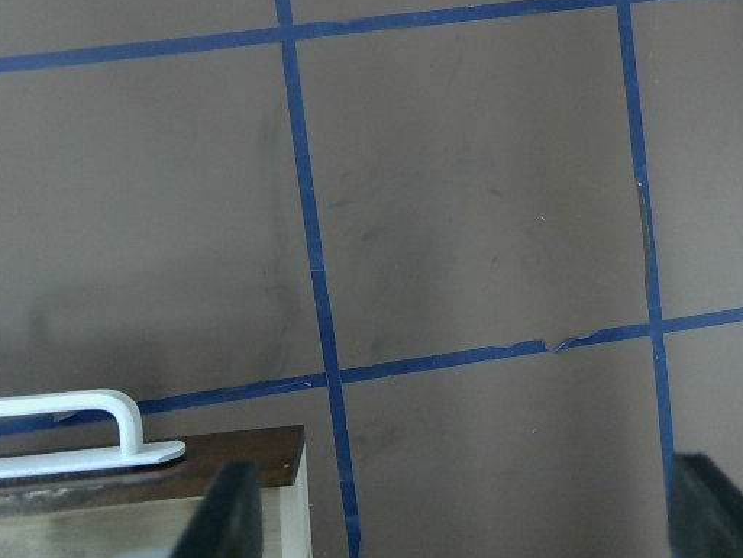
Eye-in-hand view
Seen from the wrist camera, the white handle at <135, 452> is offset from the fingertips by 142 mm left.
Looking down the gripper's axis, the fingertips are behind the white handle at <135, 452> by 152 mm.
